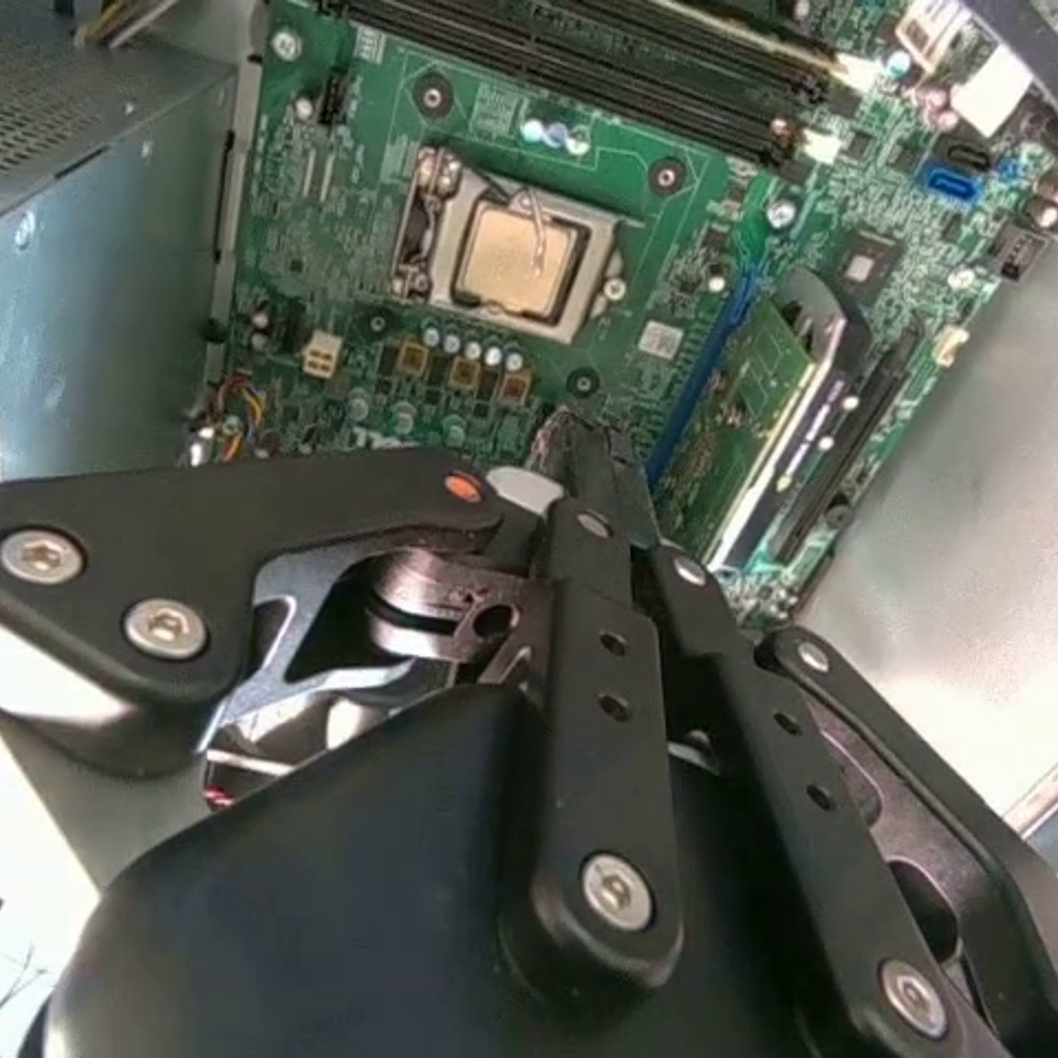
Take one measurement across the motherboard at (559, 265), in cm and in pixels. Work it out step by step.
Physical span ≈ 24.8 cm
Endpoints: (241, 219), (974, 325)
Apparent span = √((974 - 241)² + (325 - 219)²) = 741 px
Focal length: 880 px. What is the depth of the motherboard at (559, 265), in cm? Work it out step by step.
Depth = focal length · physical span / apparent span = 880 · 24.8 / 741 = 29.5 cm
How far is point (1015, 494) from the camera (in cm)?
26.4
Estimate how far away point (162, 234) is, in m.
0.233
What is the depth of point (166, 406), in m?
0.283
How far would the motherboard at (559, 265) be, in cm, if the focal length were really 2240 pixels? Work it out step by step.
Depth = focal length · physical span / apparent span = 2240 · 24.8 / 741 = 75.0 cm
